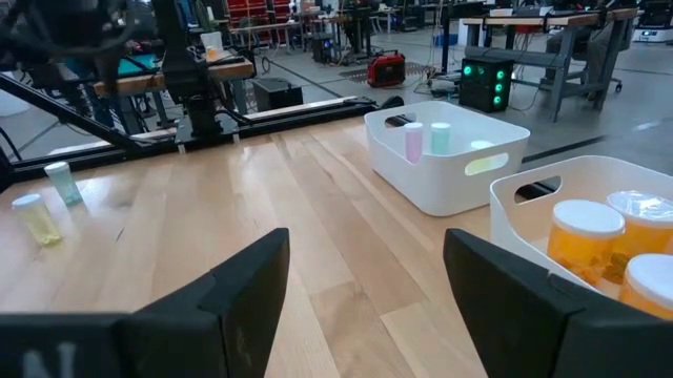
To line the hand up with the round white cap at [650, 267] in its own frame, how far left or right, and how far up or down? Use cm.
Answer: Right by 19.0 cm, then down by 6.6 cm
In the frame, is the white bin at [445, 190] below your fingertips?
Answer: No
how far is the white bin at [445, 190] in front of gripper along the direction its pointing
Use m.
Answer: About 0.257 m
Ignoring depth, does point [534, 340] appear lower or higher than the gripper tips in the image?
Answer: Lower
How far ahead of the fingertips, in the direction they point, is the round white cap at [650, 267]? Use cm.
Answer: About 8.9 cm
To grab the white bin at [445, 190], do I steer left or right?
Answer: Right
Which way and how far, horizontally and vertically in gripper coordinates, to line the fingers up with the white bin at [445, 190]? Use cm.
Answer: Right by 11.0 cm, then down by 7.7 cm
